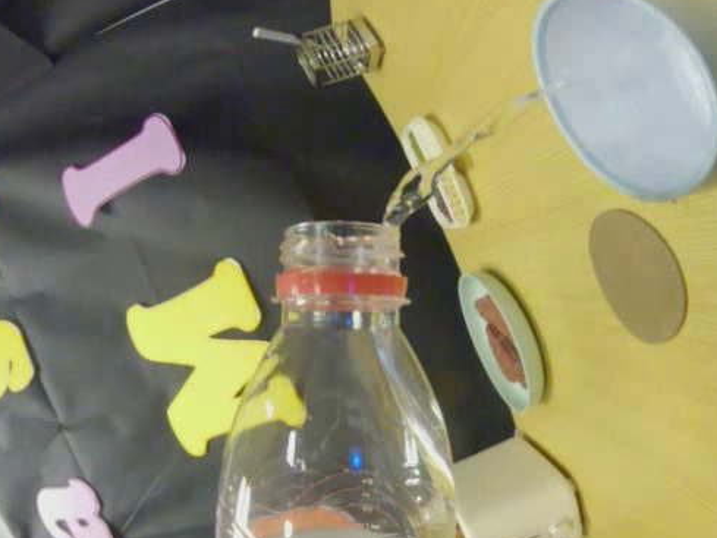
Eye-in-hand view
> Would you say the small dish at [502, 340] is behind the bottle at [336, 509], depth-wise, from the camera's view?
Yep
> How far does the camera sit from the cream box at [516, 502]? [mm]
505 mm
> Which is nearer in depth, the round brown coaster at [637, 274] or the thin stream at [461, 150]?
The round brown coaster
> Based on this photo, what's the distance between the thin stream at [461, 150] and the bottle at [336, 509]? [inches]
18.1 in
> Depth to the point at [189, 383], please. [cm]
80.7 cm
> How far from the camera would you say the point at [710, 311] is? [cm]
21.8 cm
